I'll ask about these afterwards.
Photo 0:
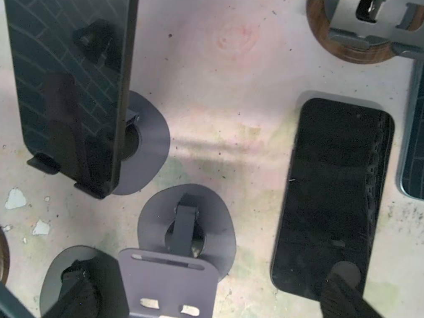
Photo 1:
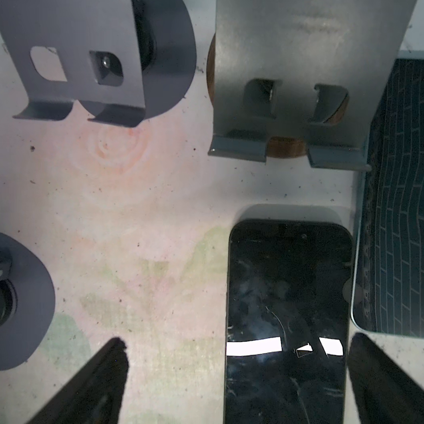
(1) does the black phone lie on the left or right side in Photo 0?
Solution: Right.
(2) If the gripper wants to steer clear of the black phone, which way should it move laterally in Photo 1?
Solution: Left.
